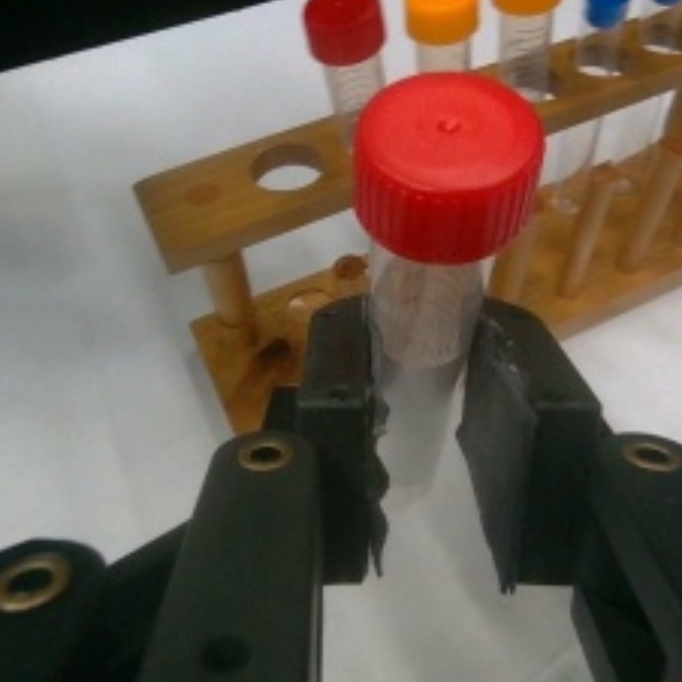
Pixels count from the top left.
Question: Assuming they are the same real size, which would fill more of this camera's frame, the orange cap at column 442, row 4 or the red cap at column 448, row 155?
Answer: the red cap

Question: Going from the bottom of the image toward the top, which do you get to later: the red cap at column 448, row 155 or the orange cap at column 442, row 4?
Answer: the orange cap

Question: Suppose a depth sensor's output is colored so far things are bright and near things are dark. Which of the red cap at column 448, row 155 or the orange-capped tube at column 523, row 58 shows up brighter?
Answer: the orange-capped tube

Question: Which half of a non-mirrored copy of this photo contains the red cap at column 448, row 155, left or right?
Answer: right

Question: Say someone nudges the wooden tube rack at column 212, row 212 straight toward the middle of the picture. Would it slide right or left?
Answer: right

